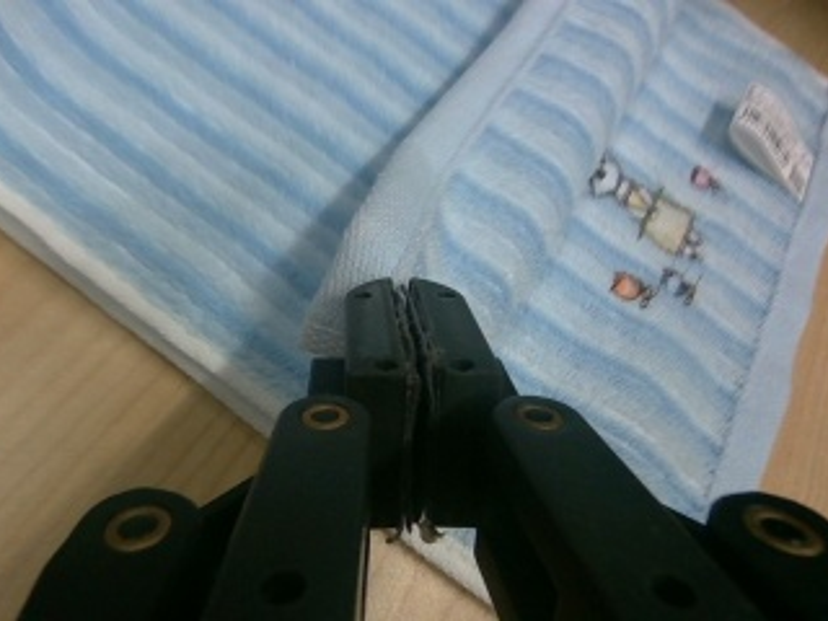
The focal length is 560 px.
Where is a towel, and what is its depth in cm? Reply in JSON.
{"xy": [169, 135], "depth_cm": 15.5}
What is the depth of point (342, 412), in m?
0.07
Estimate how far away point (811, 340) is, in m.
0.18
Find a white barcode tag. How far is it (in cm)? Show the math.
Pixel: (764, 133)
Opposite edges: (741, 102), (805, 183)
Apparent size = sqrt((805 - 741)**2 + (183 - 102)**2) = 103 px
Physical size ~ 3.9 cm
Distance from the camera = focal length * physical size / apparent size = 560 * 3.9 / 103 = 21.2 cm
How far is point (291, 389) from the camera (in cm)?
12.6
